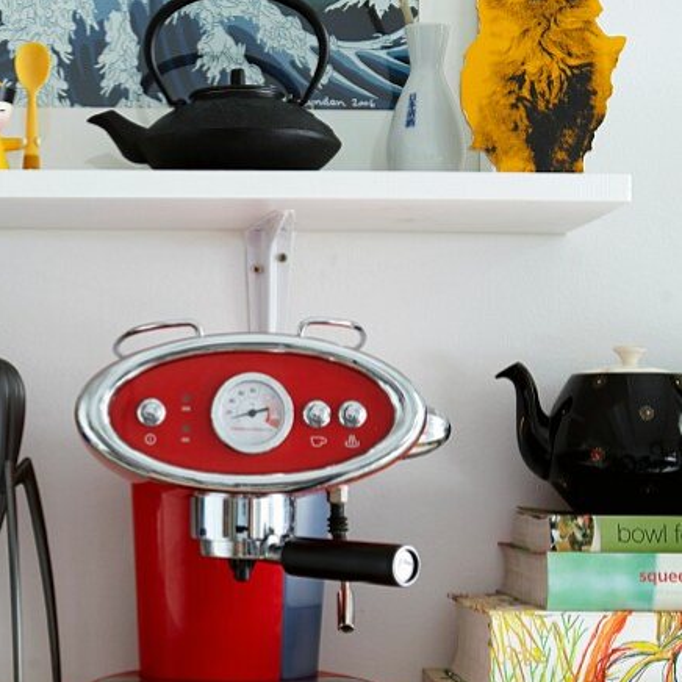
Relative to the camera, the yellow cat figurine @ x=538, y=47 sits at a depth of six feet.
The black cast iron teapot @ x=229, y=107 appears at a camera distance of six feet.
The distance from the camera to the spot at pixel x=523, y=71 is six feet.
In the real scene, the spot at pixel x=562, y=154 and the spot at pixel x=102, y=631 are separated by two feet, point to point.
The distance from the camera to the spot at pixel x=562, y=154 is six feet.
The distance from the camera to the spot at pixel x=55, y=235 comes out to six feet.
